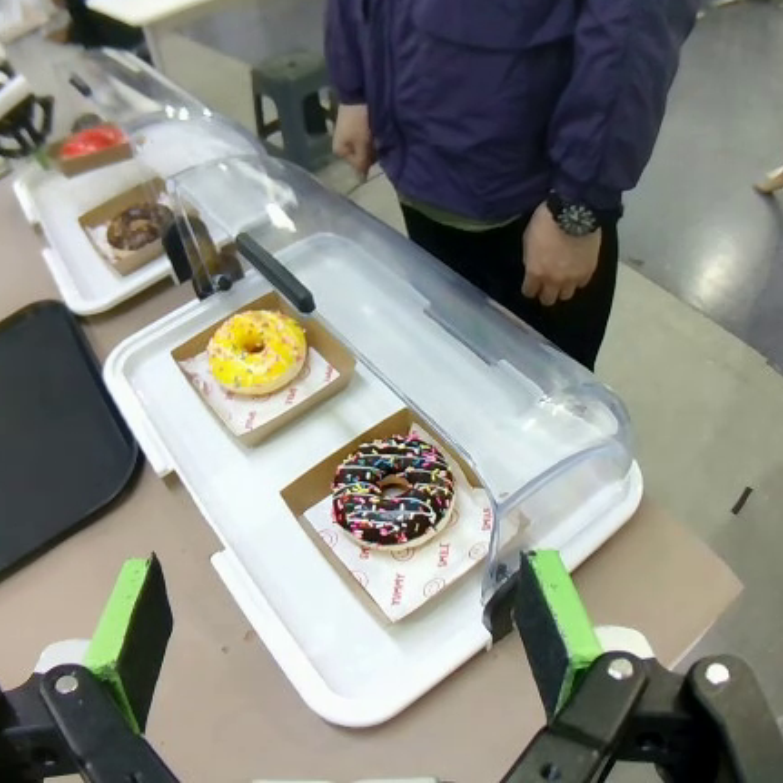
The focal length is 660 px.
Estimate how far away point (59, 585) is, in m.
0.498
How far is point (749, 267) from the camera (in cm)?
187.9
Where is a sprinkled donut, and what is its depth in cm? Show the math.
Position in the image: (393, 491)
Edges: (333, 492), (453, 492)
Apparent span = 453 − 333 = 120 px
Real span ≈ 9.0 cm
Distance from the camera = focal length × real span / apparent span = 660 × 9.0 / 120 = 49.5 cm
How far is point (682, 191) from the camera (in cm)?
218.3
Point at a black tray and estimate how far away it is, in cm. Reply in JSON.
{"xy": [17, 447], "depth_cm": 60.5}
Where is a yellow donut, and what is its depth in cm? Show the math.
Position in the image: (257, 351)
Edges: (208, 353), (306, 353)
Apparent span = 306 − 208 = 98 px
Real span ≈ 9.4 cm
Distance from the camera = focal length × real span / apparent span = 660 × 9.4 / 98 = 63.3 cm
